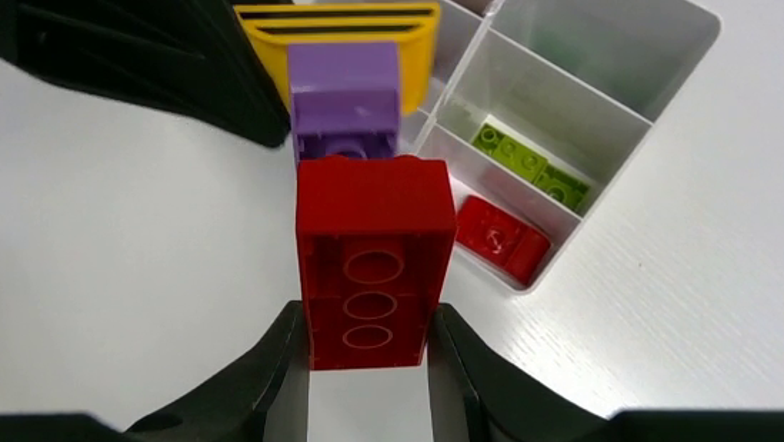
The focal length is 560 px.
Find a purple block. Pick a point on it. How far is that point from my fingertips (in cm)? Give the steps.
Where the fingertips would meet: pixel (371, 314), depth ≈ 14.9 cm
Purple block: pixel (344, 83), depth ≈ 15.1 cm
Forward = object depth - fingertip depth = 15.1 - 14.9 = 0.2 cm
Right of the fingertips ≈ -0.7 cm
Down from the fingertips ≈ -6.2 cm
Straight-line distance = sqrt(forward^2 + right^2 + down^2) = sqrt(0.2^2 + (-0.7)^2 + (-6.2)^2) = 6.2 cm
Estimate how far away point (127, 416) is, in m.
0.396
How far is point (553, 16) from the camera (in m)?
0.317
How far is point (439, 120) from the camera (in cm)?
30.5
